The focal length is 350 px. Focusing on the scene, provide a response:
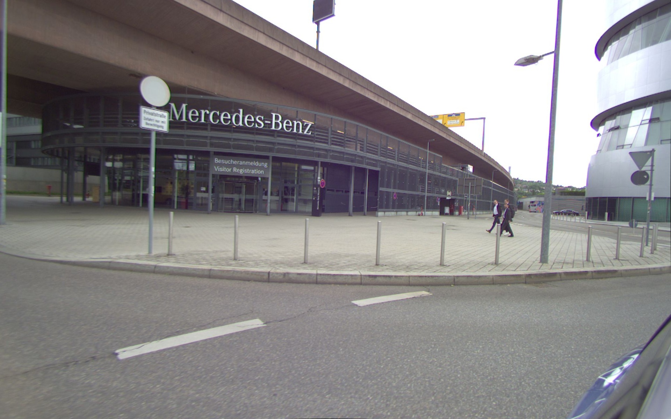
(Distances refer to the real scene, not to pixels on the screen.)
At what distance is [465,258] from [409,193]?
90.4 feet

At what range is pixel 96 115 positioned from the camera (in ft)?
73.3

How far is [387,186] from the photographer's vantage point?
103ft

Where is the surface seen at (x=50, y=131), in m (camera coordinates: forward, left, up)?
(24.52, 19.83, 5.01)

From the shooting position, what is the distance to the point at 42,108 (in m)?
26.4

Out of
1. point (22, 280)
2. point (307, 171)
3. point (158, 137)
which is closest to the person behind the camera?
point (22, 280)

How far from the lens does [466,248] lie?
1051cm

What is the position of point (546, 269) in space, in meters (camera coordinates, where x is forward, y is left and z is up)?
(7.39, -4.59, -1.30)

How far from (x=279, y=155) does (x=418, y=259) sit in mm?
16700

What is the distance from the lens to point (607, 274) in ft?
25.5

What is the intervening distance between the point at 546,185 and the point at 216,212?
20.3m

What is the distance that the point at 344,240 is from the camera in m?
11.4

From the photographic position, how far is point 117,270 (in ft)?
21.1

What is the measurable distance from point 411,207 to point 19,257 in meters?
32.3

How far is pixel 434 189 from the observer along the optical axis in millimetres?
45619

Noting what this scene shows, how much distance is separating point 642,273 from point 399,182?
2555 cm

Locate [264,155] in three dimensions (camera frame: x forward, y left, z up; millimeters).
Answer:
(26510, 5063, 3698)

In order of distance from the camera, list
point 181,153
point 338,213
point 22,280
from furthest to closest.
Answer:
1. point 338,213
2. point 181,153
3. point 22,280

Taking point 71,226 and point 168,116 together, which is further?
point 71,226

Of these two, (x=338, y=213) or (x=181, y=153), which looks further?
(x=338, y=213)

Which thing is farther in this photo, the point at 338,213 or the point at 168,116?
the point at 338,213

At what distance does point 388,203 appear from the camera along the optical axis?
104ft

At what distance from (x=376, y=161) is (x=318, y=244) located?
2096cm
